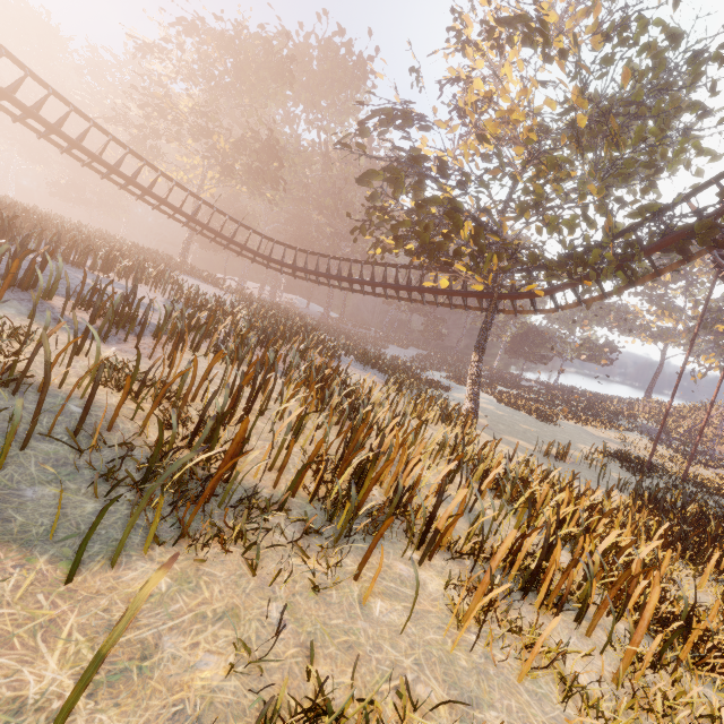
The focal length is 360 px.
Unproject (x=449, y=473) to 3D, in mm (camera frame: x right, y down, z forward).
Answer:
(1755, 2230, 7246)

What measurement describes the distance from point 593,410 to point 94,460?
153ft

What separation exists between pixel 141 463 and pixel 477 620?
14.0 feet

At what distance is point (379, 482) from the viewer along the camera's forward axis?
6922 mm

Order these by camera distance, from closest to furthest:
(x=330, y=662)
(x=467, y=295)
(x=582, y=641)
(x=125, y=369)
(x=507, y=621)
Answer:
(x=330, y=662)
(x=507, y=621)
(x=582, y=641)
(x=125, y=369)
(x=467, y=295)

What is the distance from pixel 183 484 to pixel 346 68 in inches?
2553

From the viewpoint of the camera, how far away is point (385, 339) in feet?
240

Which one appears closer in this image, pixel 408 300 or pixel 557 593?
pixel 557 593

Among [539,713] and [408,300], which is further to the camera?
[408,300]

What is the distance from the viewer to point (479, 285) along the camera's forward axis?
17.4 m

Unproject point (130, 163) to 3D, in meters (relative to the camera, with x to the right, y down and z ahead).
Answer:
(-35.55, -30.51, 55.62)

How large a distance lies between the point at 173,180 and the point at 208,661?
2455cm

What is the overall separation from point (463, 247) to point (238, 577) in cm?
1477

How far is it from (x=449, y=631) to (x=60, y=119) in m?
23.6

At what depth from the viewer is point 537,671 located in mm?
3715

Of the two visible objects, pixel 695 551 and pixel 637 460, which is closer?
pixel 695 551

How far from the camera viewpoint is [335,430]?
28.8 feet

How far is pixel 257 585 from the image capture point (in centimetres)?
330

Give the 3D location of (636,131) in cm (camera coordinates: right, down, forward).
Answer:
(963, -808, 1270)

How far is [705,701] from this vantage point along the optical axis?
430 cm

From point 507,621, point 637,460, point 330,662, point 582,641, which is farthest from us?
point 637,460

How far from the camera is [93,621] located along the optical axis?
238 cm

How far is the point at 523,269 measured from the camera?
1752 cm
